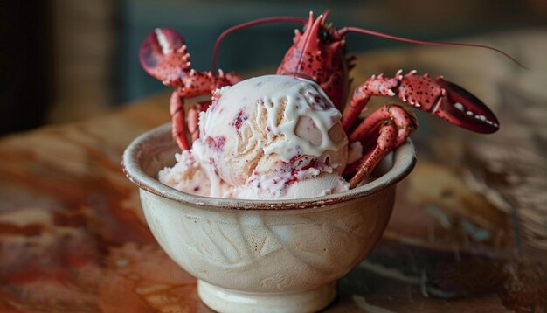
How far away does the red lobster @ (x=334, y=79) sit from the point where this was shot? (in mm)

552

how big is the bowl rim lengthwise
(in mm)

116

Need the lobster claw @ (x=447, y=102)'s length. (in mm)

49

Give an estimate of the distance between the lobster claw @ (x=447, y=102) and the lobster antenna @ (x=424, y=43). (in mm)

34

the depth at the lobster antenna @ (x=424, y=43)? (in mm)

521

